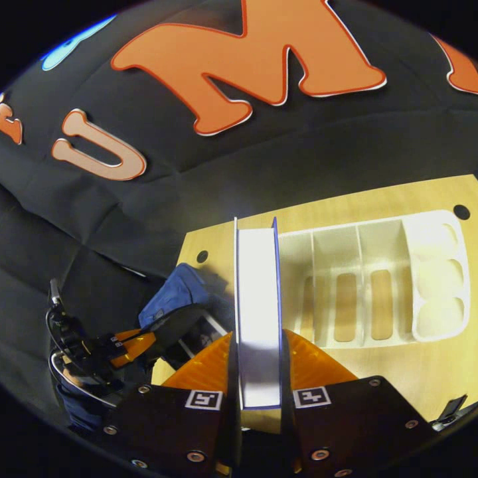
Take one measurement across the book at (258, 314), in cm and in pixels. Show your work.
True span: about 3.2 cm
Edge pixels: (235, 315), (280, 314)
Apparent span = sqrt((280 - 235)^2 + (315 - 314)^2) = 45 px
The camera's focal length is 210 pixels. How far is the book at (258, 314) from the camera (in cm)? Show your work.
Depth = focal length * true span / apparent span = 210 * 3.2 / 45 = 14.9 cm
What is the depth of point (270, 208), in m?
0.68
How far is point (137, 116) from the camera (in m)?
0.31
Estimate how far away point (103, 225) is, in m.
0.67
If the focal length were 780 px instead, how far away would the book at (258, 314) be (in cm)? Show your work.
Depth = focal length * true span / apparent span = 780 * 3.2 / 45 = 55.5 cm
